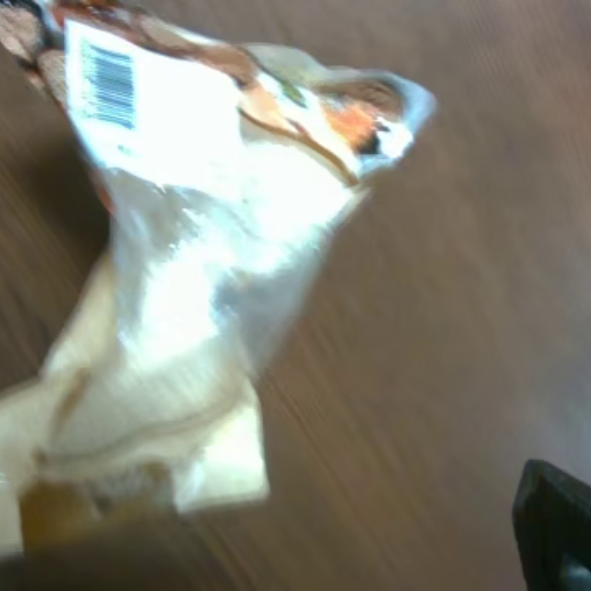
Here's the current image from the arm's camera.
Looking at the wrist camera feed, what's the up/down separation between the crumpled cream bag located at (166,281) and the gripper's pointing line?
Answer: Up 12 millimetres
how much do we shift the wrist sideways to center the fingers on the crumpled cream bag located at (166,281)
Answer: Left 22 millimetres
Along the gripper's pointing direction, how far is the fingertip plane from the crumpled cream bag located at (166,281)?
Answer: ~66 millimetres
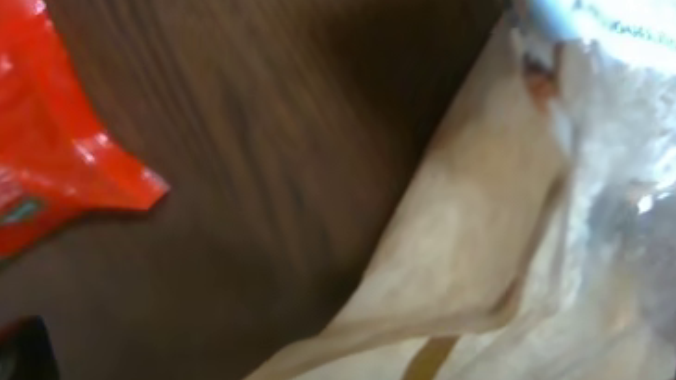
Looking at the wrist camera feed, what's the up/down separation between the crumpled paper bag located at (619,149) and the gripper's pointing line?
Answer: Up 25 millimetres
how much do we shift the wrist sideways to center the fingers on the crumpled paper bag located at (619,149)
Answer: Right 43 millimetres
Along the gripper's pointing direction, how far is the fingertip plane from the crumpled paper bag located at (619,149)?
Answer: ~21 millimetres
